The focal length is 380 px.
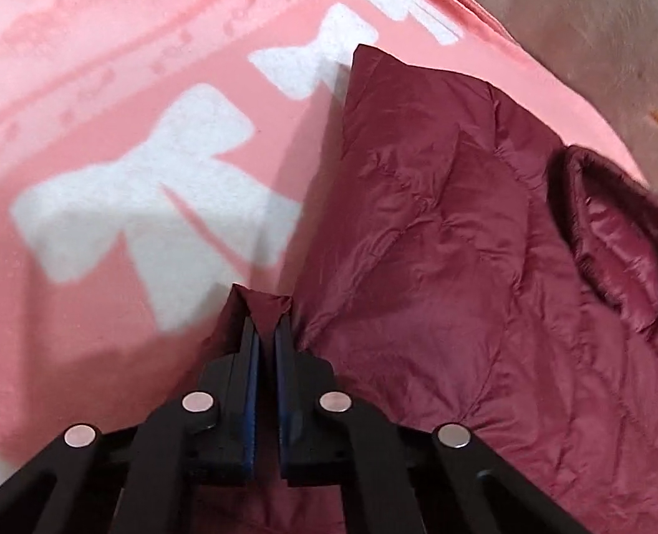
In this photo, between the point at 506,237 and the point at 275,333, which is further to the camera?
the point at 506,237

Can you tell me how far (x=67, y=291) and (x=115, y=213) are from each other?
36 millimetres

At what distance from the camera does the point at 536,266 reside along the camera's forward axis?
0.20 meters

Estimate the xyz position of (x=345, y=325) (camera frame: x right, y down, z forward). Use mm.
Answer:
(6, 20, 130)

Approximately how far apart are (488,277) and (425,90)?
11.8 centimetres

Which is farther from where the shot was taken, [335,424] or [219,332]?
[219,332]

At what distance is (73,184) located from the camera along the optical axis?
122 mm

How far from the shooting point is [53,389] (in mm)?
95

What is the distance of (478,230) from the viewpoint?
0.594 feet

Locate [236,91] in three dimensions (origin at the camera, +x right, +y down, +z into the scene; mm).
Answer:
(-46, -89, 178)

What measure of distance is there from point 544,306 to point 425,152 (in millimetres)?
105

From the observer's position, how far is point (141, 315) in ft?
0.39

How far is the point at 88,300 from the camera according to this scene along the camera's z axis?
111 mm

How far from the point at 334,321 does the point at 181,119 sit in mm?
112

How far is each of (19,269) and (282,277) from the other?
0.331 feet

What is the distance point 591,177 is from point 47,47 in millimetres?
379

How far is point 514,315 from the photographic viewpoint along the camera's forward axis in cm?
17.1

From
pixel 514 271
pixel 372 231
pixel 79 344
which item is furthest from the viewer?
pixel 514 271

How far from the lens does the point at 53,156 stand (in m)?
0.12

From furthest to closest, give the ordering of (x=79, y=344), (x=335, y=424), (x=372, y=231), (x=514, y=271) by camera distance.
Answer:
1. (x=514, y=271)
2. (x=372, y=231)
3. (x=79, y=344)
4. (x=335, y=424)

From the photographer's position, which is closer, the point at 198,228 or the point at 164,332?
the point at 164,332

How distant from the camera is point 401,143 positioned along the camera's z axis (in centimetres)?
17.9

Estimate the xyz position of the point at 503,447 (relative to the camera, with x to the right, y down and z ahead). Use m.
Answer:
(0.077, 0.078, 0.140)
